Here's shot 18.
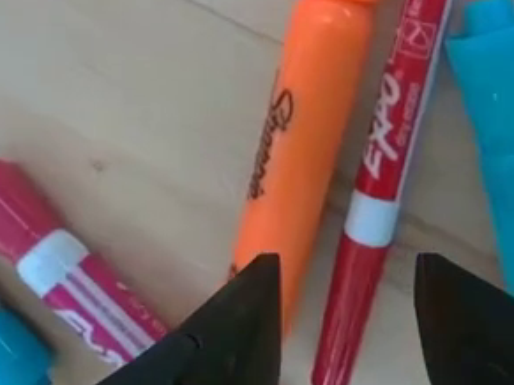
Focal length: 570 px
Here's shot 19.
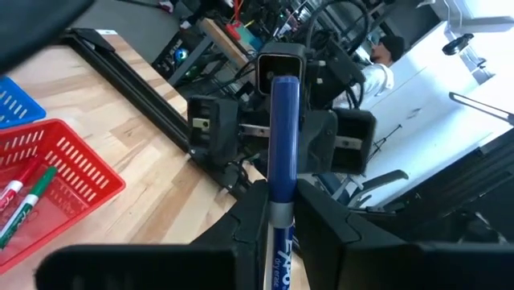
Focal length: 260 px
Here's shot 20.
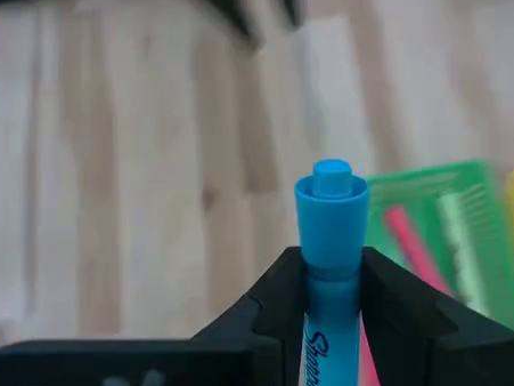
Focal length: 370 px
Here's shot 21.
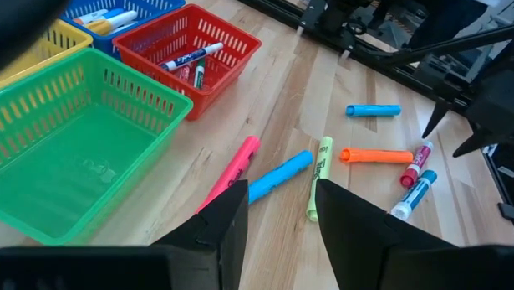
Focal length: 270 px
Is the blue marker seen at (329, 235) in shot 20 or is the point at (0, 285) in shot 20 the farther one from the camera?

point at (0, 285) in shot 20

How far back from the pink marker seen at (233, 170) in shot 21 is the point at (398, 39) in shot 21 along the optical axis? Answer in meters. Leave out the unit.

2.795

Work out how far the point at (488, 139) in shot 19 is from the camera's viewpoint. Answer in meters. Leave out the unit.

3.484

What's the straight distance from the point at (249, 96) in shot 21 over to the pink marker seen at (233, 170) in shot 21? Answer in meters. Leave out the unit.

0.143

